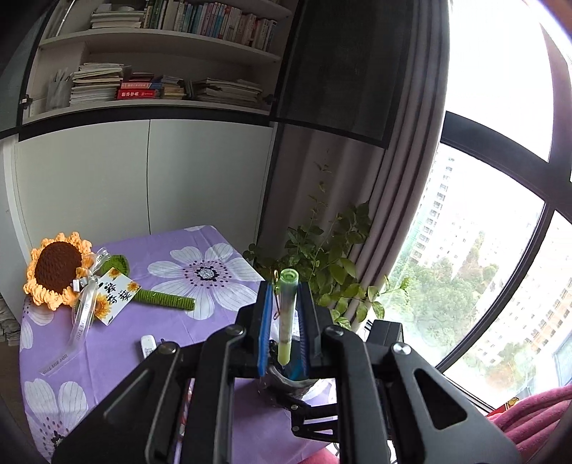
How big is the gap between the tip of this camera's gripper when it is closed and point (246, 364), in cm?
6.7

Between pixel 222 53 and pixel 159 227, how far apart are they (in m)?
0.769

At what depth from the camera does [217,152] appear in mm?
756

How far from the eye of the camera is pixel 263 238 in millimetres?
1167

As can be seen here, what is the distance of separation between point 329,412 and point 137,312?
0.347m

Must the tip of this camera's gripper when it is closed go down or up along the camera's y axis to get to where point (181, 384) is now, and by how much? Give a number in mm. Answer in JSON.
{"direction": "down", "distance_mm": 17}

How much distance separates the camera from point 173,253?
48.7 centimetres

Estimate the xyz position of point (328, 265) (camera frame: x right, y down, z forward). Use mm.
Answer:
(145, 112, 753)

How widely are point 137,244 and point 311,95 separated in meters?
0.772

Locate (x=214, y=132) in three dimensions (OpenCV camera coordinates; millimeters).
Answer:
(-264, -367, 707)

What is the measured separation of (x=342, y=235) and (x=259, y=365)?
2.397 ft

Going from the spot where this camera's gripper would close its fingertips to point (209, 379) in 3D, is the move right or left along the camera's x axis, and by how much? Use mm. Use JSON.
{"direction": "left", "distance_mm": 24}

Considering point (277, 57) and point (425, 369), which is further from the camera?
point (277, 57)

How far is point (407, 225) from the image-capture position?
2.114ft

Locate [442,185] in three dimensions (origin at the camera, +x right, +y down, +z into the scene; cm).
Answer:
(58.6, -18.3, 66.5)

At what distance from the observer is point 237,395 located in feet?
0.789

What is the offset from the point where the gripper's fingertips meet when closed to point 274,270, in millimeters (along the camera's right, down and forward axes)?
(-44, 100, 662)

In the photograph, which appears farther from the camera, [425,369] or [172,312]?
[172,312]

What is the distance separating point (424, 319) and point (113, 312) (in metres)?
1.098

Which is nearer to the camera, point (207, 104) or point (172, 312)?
point (172, 312)

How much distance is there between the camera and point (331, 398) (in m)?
0.258

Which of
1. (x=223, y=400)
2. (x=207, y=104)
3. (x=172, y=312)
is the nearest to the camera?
(x=223, y=400)

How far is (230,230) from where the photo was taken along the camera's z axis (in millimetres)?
994

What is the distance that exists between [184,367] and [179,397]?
0.042 ft

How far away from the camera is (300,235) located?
720 mm

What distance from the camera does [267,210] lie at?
3.620 ft

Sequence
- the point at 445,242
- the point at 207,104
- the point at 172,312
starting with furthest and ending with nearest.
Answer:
1. the point at 445,242
2. the point at 207,104
3. the point at 172,312
